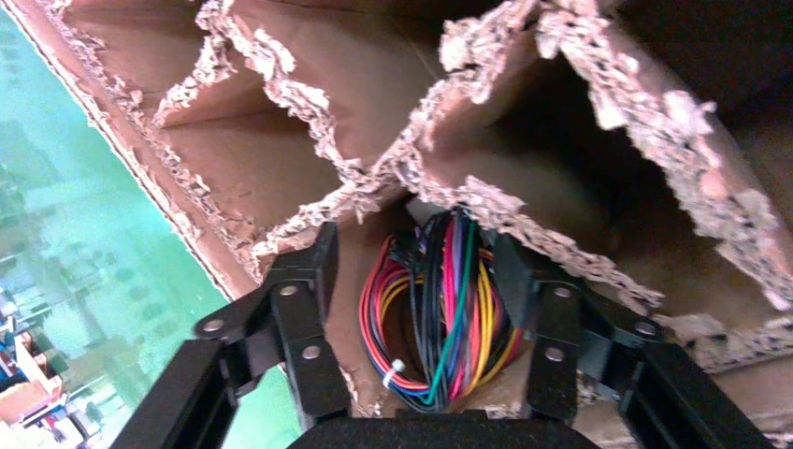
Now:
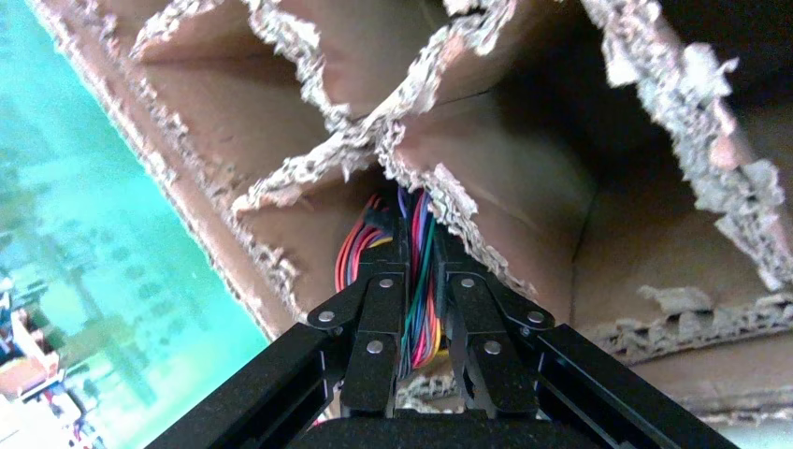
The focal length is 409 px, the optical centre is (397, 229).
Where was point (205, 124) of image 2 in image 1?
[225, 182]
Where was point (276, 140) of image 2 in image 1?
[291, 188]
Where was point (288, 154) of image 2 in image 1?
[303, 201]
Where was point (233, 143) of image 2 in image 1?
[251, 197]
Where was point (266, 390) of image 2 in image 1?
on the gripper
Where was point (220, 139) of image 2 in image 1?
[239, 195]
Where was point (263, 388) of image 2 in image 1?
on the gripper
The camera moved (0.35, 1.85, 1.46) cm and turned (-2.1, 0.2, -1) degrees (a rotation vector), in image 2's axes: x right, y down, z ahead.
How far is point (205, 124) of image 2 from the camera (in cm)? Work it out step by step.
In image 1: (225, 182)
Lens distortion: small
With the camera's turn undone = (225, 182) rotated by (2.1, -0.2, 1) degrees = (223, 164)
Disparity in y = 164 - 124 = 40 px
Pixels from centre = 164 - 229 = -65 px
Depth = (focal length · move down - pixels from centre · move ahead) / disparity = (409 · 1.85 - (-65) · 1.46) / 40 = (756.65 - (-94.9)) / 40 = 851.55 / 40 = 21.3 cm
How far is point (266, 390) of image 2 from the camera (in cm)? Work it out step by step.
In image 1: it moves with the camera, so can't triangulate
Estimated depth ≈ 8.2 cm
